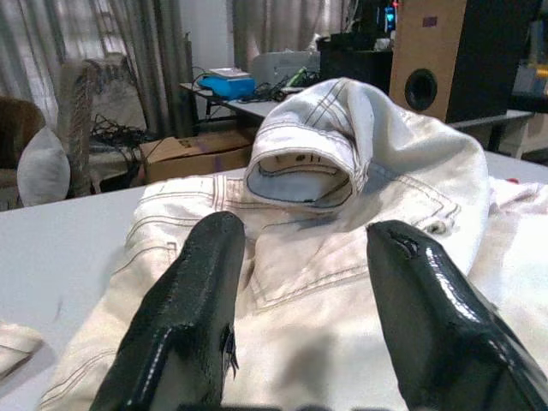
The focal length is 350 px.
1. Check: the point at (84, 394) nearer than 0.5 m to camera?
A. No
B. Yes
B
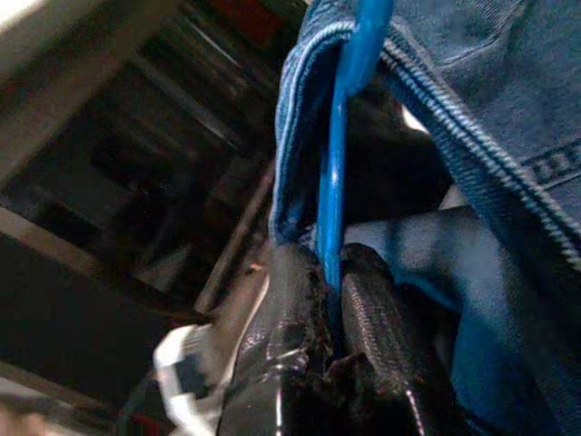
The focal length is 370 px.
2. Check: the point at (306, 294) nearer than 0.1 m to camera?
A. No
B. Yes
B
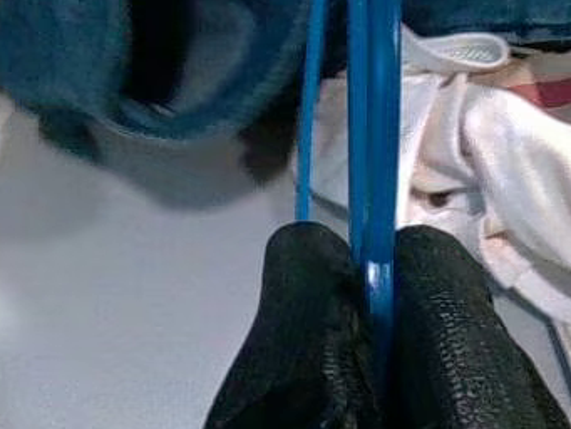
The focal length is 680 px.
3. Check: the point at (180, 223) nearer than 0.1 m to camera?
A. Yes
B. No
B
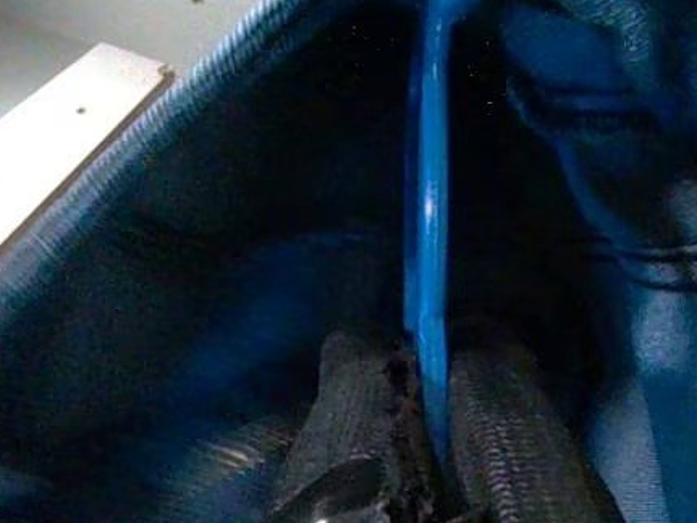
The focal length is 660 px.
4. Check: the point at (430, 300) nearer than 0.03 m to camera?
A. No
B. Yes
A
